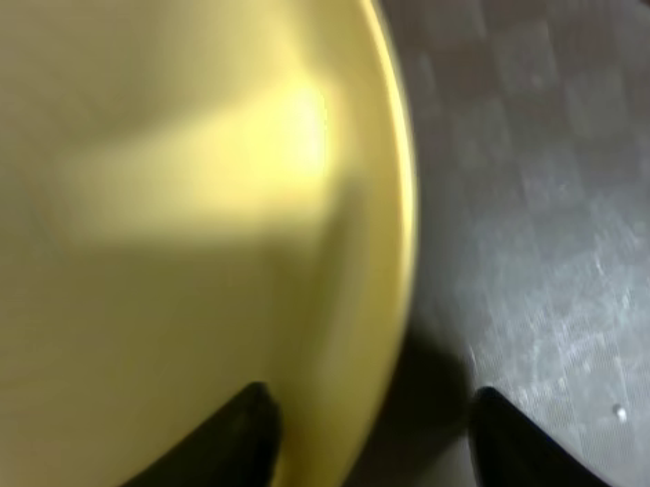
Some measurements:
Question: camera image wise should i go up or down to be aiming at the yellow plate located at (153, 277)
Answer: Direction: up.

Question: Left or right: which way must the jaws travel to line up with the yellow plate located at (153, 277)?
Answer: Confirmed: left.

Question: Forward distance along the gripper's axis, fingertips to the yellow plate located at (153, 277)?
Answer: I'd say 1.1 centimetres.

